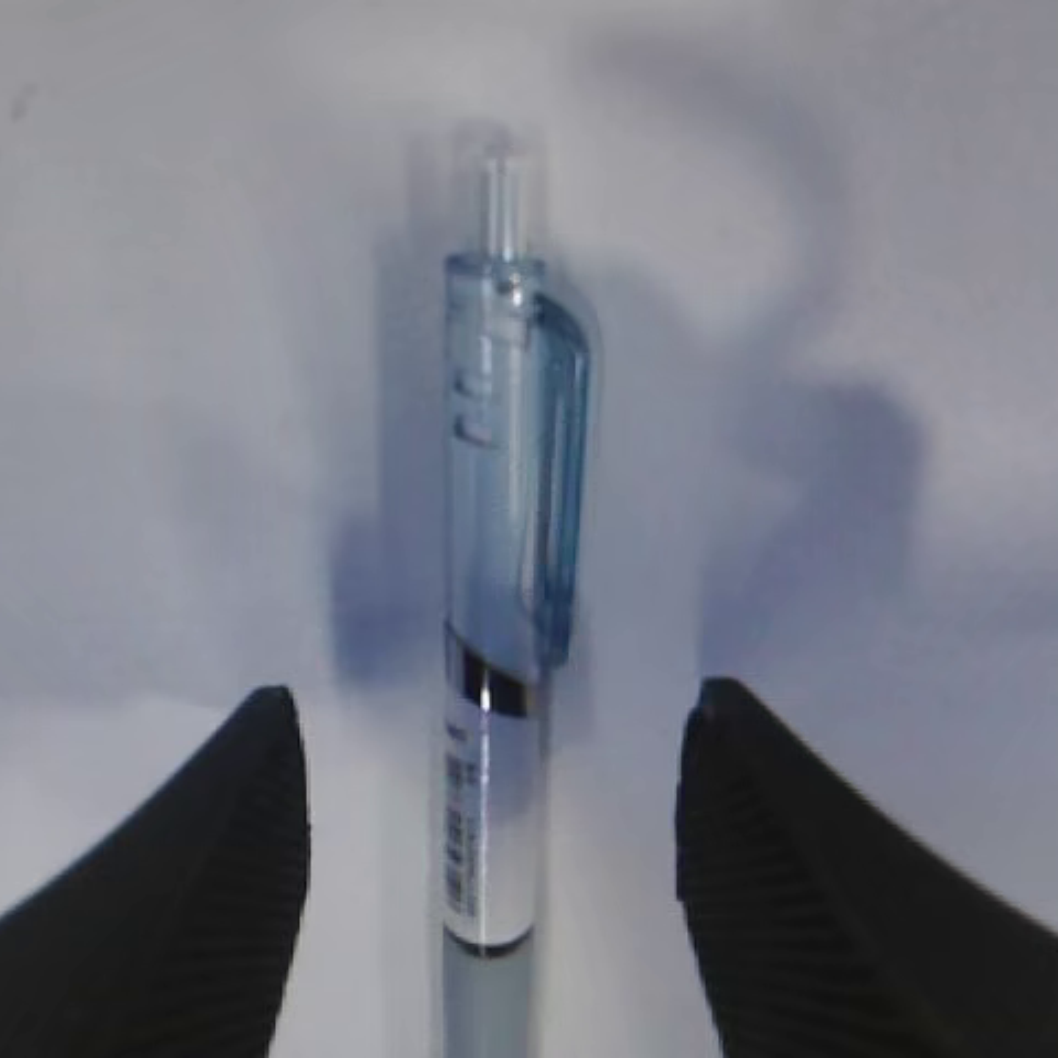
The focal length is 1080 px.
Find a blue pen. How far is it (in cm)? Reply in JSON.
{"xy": [519, 351], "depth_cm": 11.6}
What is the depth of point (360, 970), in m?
0.152
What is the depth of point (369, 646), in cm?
13.6
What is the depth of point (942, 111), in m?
0.111
